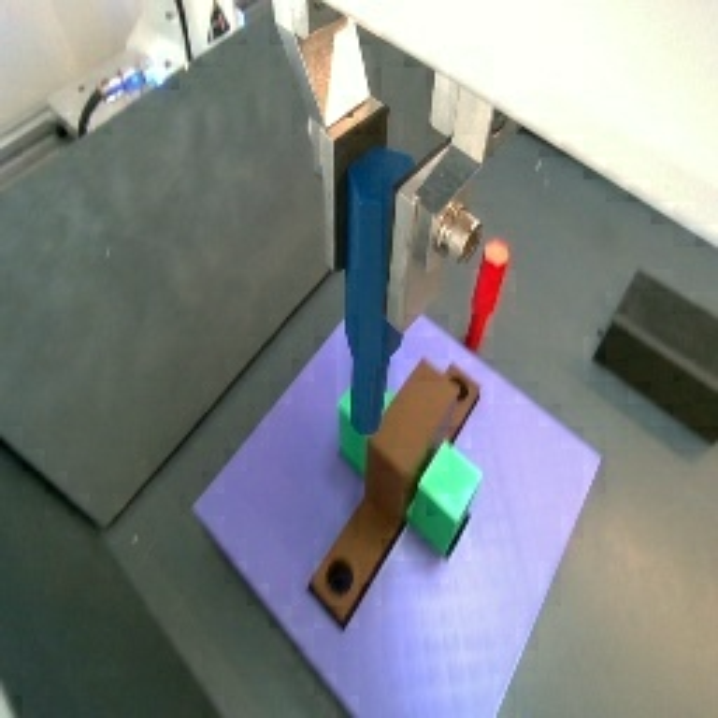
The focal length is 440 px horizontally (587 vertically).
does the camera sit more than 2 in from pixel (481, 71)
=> Yes.
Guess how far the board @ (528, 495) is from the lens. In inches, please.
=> 13.2 in.
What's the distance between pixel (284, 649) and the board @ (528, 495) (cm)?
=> 20.9 cm.
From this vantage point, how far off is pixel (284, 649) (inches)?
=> 13.3 in.
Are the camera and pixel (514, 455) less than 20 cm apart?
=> No.
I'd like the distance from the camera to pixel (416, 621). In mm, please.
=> 298 mm.
